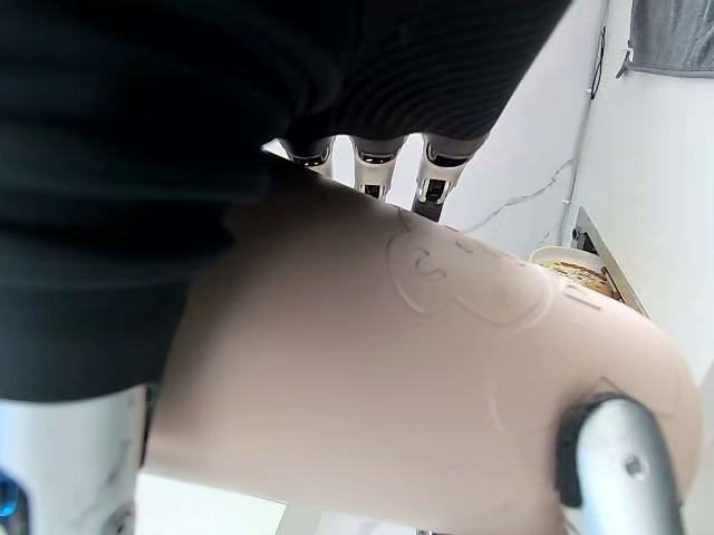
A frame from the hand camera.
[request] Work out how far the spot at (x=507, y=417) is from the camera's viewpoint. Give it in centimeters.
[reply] The range from the camera to the spot at (x=507, y=417) is 7.0 centimeters.
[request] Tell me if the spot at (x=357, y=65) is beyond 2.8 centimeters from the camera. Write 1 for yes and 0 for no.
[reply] 1
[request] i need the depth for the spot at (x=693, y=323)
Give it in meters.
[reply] From the viewpoint of this photo, the spot at (x=693, y=323) is 0.332 meters away.
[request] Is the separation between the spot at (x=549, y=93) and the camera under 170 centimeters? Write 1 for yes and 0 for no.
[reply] 1
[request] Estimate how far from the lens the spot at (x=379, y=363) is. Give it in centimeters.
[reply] The spot at (x=379, y=363) lies at roughly 7.1 centimeters from the camera.
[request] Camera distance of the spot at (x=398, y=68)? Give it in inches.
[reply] The spot at (x=398, y=68) has a depth from the camera of 2.5 inches.
